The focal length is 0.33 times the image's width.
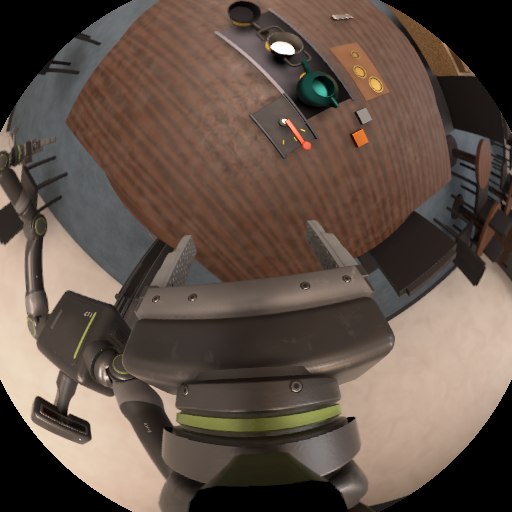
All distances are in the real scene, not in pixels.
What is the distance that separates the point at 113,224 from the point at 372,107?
6.969ft

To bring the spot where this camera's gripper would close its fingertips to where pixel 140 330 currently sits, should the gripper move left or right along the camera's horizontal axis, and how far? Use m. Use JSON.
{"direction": "left", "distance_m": 0.043}

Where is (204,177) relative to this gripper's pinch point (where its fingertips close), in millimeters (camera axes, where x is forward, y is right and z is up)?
(318, -155, 226)

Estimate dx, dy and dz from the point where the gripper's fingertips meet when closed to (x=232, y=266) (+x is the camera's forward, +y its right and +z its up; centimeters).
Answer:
(53.4, -9.0, -6.2)

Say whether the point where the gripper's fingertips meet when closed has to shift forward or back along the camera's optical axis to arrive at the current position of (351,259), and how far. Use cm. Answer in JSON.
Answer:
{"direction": "back", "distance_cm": 6.2}

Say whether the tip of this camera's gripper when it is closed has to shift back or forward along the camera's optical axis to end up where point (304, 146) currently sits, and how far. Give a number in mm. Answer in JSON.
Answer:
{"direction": "forward", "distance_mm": 199}

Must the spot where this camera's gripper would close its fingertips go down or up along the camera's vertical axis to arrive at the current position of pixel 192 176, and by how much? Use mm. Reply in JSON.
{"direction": "up", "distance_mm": 231}

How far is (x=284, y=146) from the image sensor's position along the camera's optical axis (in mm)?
424

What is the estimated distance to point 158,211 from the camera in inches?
21.10

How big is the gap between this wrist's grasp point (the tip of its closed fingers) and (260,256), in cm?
50.8

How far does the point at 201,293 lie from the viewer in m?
0.074

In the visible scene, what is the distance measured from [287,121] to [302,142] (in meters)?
0.069

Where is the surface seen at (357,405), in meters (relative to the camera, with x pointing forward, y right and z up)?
(1.879, 1.860, -2.740)

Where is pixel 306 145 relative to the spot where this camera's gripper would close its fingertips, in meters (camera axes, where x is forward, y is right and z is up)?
(0.197, 0.134, 0.261)

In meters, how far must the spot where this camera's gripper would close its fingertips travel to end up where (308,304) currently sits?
0.110

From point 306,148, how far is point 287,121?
8.7cm

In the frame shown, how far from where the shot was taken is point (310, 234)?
0.149 metres

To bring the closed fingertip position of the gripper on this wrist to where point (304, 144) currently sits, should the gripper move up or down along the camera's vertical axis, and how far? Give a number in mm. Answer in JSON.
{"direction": "up", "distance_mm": 263}

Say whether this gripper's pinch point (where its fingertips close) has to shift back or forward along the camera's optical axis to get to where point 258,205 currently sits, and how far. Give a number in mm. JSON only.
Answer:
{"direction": "forward", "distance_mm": 383}

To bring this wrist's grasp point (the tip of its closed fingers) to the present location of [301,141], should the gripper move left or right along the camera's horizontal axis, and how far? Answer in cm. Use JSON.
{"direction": "right", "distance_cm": 12.5}
